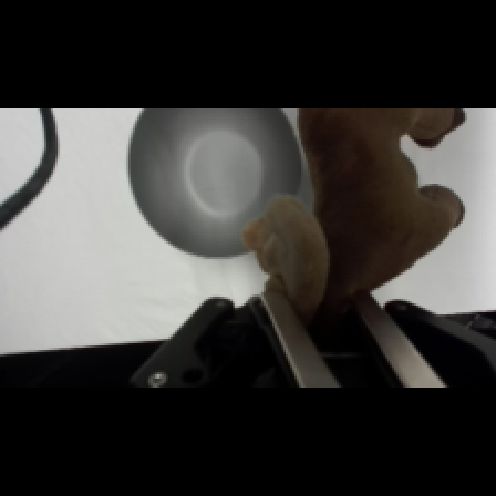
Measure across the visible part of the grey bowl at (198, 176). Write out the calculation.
Physical span ~ 17.9 cm
Edges: (131, 182), (300, 182)
Span in the image = 300 - 131 = 169 px
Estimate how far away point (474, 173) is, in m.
0.283
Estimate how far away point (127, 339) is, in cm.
39.9
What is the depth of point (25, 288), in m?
0.400
